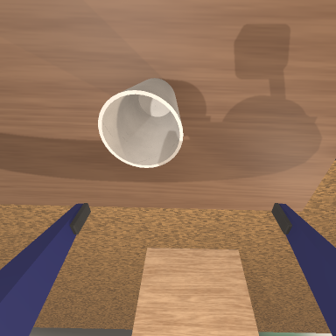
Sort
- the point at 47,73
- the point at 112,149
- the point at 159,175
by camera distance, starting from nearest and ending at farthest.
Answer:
the point at 112,149 < the point at 47,73 < the point at 159,175

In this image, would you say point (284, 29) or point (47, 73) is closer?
point (284, 29)

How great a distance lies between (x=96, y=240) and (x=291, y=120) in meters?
1.80

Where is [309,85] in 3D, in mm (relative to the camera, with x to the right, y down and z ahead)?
(181, -105, 218)

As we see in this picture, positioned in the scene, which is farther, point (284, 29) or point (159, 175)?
point (159, 175)

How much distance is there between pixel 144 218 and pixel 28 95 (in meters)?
1.29

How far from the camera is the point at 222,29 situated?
194mm

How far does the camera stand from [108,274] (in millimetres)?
2100

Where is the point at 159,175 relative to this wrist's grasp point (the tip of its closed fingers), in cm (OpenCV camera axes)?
(-2.2, -0.8, 22.9)

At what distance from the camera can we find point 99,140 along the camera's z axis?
29.4 centimetres

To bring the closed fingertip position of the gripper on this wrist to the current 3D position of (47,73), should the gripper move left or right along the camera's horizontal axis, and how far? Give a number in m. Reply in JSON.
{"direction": "left", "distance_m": 0.158}

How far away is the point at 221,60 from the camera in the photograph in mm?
212

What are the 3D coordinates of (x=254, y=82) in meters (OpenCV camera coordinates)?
(0.110, -0.109, 0.223)

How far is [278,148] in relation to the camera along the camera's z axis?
27.5 centimetres

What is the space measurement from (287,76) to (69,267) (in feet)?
8.15

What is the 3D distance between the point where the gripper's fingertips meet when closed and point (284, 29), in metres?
0.23

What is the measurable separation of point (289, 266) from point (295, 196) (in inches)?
79.28

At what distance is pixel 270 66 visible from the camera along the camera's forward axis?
8.26 inches

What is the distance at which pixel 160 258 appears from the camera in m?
1.62

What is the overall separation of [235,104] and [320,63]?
106 millimetres

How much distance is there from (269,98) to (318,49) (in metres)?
0.07

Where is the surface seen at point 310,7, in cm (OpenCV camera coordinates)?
(14.7, -16.6, 17.6)

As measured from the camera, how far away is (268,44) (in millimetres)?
198

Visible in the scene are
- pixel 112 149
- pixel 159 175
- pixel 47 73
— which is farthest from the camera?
pixel 159 175

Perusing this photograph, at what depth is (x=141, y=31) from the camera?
0.668ft
